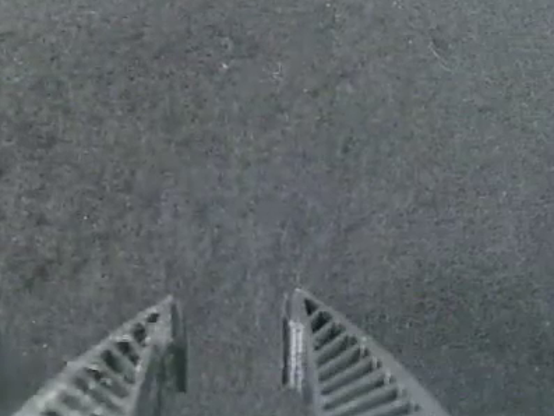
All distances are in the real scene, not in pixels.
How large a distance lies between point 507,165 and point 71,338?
0.149m

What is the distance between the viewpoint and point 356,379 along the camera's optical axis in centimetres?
11.5

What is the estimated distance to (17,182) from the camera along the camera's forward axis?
0.686 ft

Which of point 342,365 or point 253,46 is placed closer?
point 342,365

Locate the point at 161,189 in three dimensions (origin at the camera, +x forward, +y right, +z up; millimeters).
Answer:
(208, -38, 6)

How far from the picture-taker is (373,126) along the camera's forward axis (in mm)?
216

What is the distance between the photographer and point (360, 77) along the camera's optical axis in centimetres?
22.4

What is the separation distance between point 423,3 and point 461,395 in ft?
0.460

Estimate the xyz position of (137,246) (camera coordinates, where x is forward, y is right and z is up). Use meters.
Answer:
(0.200, -0.045, -0.012)

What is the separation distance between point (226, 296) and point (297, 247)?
27 mm

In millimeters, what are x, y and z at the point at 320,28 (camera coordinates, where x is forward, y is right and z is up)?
(233, 16, 65)

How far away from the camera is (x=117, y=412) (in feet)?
0.343

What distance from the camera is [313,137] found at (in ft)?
0.705

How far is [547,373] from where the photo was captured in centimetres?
18.2

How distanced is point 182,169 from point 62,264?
0.049 meters

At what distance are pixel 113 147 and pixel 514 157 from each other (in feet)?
0.438

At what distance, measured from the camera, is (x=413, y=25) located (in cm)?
23.3

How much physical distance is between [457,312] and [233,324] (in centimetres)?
6.7

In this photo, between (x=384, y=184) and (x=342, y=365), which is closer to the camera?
(x=342, y=365)

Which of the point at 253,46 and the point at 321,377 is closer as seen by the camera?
the point at 321,377

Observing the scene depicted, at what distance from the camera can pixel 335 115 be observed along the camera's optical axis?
21.8cm
